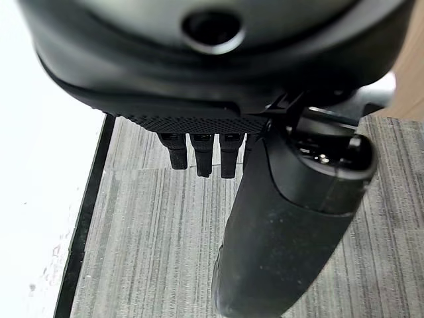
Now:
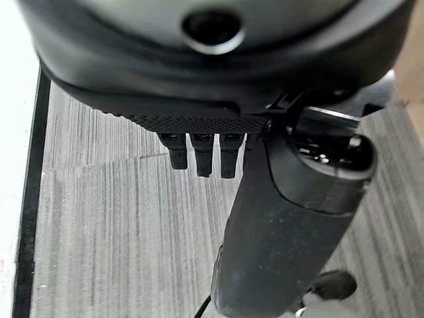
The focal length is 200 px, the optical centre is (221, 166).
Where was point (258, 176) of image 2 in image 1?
on the gripper
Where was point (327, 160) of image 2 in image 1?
on the gripper
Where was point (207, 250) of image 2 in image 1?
hidden
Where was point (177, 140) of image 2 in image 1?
on the gripper
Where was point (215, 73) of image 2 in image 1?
on the gripper
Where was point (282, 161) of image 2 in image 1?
on the gripper
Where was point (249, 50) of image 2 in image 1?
on the gripper
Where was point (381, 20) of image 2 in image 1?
on the gripper
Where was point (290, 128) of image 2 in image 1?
on the gripper
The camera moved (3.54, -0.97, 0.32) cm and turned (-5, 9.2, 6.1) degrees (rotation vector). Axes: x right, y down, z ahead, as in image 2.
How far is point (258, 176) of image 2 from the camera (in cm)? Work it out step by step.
Match in image 1: it moves with the camera, so can't triangulate
Depth by eye ≈ 6.5 cm
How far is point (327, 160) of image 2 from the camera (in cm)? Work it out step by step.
Match in image 1: it moves with the camera, so can't triangulate
Depth by eye ≈ 5.0 cm
